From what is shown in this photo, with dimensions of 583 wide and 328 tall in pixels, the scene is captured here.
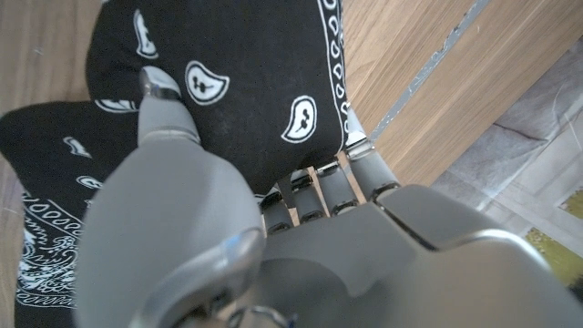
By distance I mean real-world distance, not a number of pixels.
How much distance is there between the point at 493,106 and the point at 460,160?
0.352 ft

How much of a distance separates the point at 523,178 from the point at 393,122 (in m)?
0.280

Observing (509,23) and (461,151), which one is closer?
(509,23)

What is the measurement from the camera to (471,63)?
0.899 ft

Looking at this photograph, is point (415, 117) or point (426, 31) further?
point (415, 117)

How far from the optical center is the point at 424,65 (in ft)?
0.794

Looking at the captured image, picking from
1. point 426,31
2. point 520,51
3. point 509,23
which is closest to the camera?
point 426,31

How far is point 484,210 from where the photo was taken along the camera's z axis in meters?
0.375

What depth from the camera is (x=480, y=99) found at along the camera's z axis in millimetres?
332

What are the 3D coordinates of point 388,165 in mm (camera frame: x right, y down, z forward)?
(164, -6, 330)

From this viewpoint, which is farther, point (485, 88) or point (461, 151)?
point (461, 151)

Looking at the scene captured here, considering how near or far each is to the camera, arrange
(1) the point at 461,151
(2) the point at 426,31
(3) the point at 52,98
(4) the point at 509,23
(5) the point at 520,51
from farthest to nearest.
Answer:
1. (1) the point at 461,151
2. (5) the point at 520,51
3. (4) the point at 509,23
4. (2) the point at 426,31
5. (3) the point at 52,98

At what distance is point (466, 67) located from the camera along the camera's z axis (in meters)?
0.276

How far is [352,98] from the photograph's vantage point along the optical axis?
0.228 meters

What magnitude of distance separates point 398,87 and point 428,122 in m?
0.106

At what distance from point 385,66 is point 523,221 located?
0.359 meters

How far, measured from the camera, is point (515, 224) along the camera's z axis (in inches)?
13.55

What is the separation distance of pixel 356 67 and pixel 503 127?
0.379 m

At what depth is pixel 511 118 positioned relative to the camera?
0.376 m

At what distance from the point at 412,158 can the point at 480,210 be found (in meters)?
0.173

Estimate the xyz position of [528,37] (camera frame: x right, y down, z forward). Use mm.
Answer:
(348, -174, 293)

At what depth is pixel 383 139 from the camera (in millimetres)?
289

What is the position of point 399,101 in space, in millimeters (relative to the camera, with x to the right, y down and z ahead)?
(143, -79, 258)
